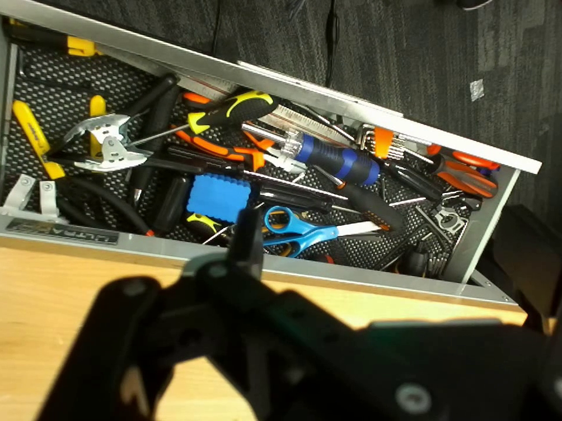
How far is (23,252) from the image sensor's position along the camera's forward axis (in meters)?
0.372

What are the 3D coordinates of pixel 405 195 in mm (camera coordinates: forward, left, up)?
(550, -164, 20)

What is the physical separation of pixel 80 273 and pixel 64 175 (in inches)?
3.88

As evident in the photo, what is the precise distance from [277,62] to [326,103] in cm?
74.0

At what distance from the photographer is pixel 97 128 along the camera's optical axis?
405mm

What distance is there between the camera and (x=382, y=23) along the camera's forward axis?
1.129 meters

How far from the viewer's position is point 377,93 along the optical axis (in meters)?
1.199

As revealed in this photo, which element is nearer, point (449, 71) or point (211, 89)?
point (211, 89)

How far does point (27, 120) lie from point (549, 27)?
140.5 centimetres

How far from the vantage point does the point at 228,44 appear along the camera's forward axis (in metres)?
1.074

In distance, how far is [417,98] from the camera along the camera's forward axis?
1.228m

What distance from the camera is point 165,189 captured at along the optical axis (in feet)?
1.478

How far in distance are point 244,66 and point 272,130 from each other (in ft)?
0.247

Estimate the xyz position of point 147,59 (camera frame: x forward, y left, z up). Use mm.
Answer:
(398, 119, 135)

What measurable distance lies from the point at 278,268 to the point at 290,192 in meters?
0.085

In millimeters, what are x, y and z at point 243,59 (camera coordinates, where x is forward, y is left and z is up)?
(1098, 92, 382)

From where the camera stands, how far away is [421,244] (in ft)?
1.894

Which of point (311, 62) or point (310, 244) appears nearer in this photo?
point (310, 244)

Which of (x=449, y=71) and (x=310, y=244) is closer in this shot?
(x=310, y=244)

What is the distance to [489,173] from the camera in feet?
1.871

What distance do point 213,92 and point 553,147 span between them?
1398 millimetres
